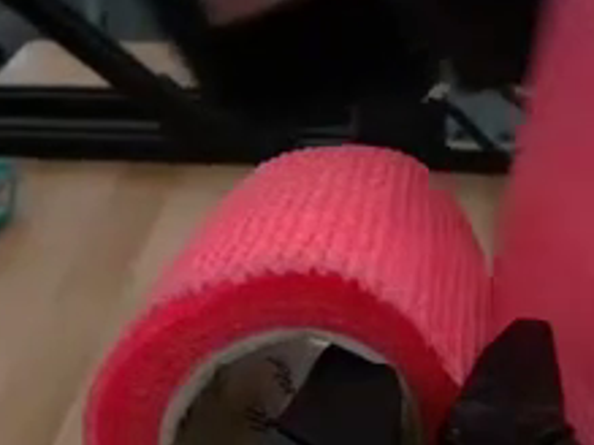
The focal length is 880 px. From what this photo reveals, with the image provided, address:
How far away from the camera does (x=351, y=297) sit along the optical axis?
0.090 m

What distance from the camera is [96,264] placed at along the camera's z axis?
0.553 metres

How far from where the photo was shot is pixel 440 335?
3.57 inches

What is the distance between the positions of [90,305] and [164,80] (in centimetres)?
17.8

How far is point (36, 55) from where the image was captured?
77.5 centimetres

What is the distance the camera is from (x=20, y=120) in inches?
26.50

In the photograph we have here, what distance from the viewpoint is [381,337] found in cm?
9.0

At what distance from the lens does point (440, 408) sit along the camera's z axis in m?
0.084

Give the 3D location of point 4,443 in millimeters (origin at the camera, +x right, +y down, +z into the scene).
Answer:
(-150, 113, 450)

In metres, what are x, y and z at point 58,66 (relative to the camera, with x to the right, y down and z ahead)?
(-0.205, -0.134, 0.751)

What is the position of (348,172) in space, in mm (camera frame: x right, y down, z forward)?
(7, -7, 118)

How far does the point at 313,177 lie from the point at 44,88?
0.623 m

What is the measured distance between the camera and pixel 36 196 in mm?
615

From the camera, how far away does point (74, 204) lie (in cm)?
60.3
